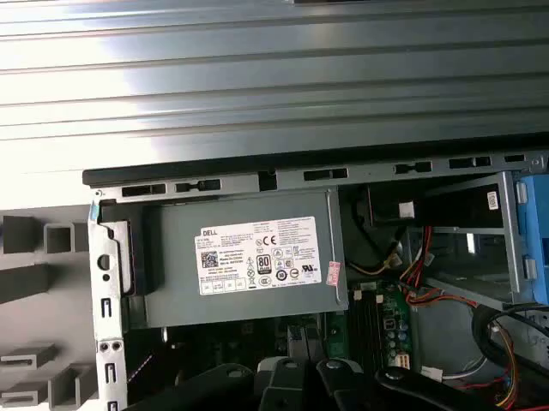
### How long is the white label near (263, 254), as best you can tell? Measure in centimeters. A rough figure will do. Just the number.
8

### How much distance separates the camera from the white label near (263, 254)? Measure in centimeters. A rough figure will do. Just the number.
22

### I'm about to grab the white label near (263, 254). How wide is it? Measure in centimeters. A rough figure will do. Just the number.
4

